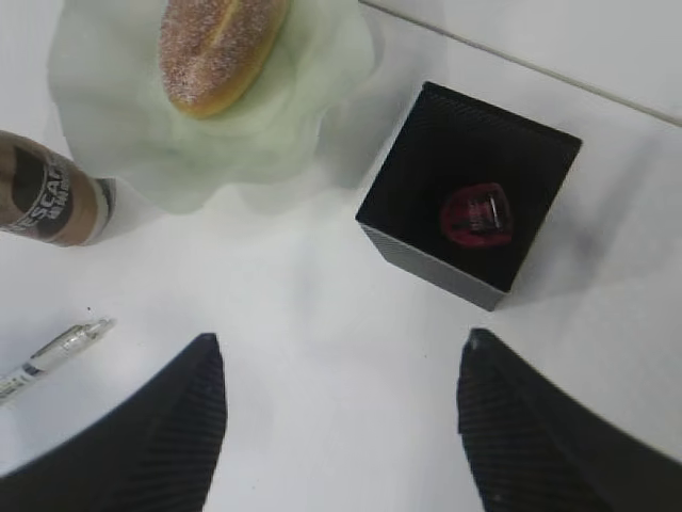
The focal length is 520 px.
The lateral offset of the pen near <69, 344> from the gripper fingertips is seven inches to the left.
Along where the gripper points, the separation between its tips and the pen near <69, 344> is eight inches.
